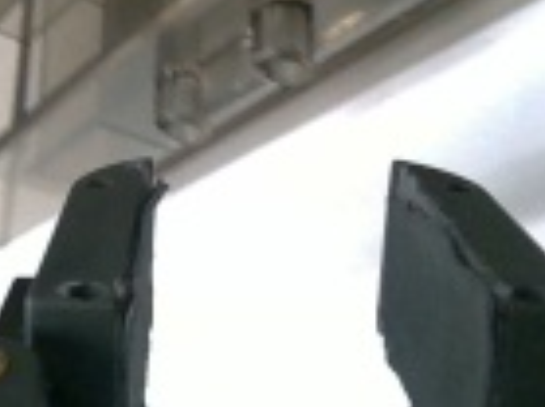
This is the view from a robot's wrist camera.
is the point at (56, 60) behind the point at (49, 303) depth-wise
Yes.
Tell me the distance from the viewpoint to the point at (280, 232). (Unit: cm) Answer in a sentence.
The camera is separated from the point at (280, 232) by 20.4 centimeters.
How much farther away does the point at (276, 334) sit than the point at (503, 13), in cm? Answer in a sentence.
The depth of the point at (276, 334) minus the depth of the point at (503, 13) comes out to 2.9 centimeters.
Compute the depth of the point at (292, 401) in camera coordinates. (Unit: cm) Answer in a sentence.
By my estimate, the point at (292, 401) is 19.0 centimeters from the camera.
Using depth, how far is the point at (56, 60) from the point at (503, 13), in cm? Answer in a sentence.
The point at (56, 60) and the point at (503, 13) sit about 9.6 centimeters from each other.
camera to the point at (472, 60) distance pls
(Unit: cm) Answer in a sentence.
The depth of the point at (472, 60) is 17.2 centimeters.
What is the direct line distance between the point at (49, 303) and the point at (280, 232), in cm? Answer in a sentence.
From the point at (49, 303) to the point at (280, 232) it is 13.4 centimeters.
